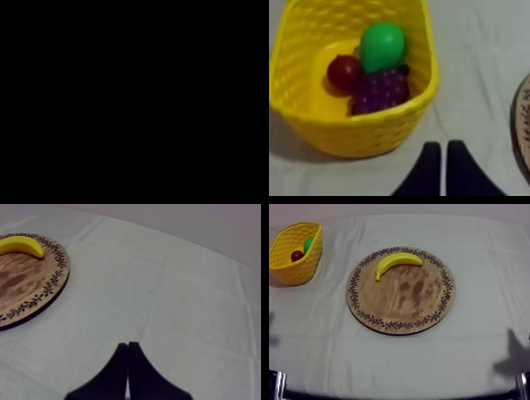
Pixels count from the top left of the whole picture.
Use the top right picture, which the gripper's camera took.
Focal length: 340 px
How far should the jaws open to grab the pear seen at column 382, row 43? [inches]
I'd put it at 2.4 in.

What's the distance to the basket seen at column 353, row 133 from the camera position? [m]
It's about 0.313 m away.

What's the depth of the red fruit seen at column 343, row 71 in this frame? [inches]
Depth: 16.2 in.

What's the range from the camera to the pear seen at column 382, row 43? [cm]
It's roughly 42.4 cm from the lens.

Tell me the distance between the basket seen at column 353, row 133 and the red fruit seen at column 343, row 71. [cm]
Close to 12.1 cm.

